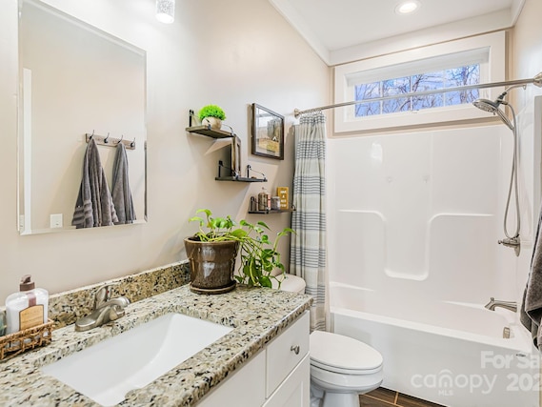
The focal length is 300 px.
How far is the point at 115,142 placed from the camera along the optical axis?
1.10m

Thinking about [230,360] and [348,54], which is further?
[348,54]

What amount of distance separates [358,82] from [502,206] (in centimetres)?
164

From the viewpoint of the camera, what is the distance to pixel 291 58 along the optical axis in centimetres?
226

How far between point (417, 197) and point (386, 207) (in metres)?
0.27

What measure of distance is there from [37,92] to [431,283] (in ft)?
8.97

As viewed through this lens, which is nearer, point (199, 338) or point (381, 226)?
point (199, 338)

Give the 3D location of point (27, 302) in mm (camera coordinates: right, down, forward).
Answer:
(-628, 255, 785)

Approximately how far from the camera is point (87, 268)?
1.02 metres

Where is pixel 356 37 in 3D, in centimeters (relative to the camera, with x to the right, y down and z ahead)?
(75, -145, 264)

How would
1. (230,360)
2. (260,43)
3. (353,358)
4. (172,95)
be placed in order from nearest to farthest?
(230,360) < (172,95) < (353,358) < (260,43)

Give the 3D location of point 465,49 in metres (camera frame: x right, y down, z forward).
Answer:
(1.57, -1.24, 2.42)

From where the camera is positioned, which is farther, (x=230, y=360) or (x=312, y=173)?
(x=312, y=173)

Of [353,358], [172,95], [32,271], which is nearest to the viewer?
[32,271]

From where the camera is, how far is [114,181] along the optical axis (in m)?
1.09

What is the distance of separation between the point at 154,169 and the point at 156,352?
2.22 feet

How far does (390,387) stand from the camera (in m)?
1.96

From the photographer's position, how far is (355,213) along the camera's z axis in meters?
2.79

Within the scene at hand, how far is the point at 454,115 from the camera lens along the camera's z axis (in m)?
2.49

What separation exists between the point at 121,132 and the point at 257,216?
3.25 feet

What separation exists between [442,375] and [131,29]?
7.85 ft

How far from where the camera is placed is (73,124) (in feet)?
3.20

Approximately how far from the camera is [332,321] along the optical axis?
2.13m
